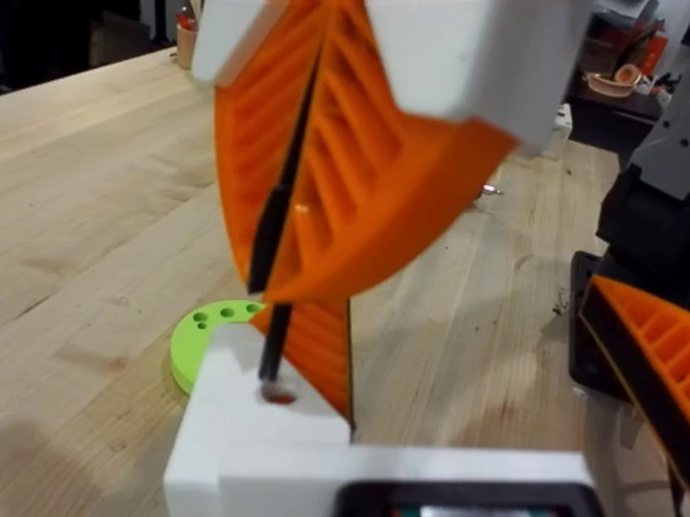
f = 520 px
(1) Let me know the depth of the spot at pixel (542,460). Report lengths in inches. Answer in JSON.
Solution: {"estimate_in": 2.7}
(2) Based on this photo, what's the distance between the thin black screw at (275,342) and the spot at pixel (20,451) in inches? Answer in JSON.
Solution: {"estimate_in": 10.3}
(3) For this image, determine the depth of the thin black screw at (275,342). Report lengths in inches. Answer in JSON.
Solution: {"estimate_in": 4.2}
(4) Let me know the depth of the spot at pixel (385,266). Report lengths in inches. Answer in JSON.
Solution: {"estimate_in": 5.1}
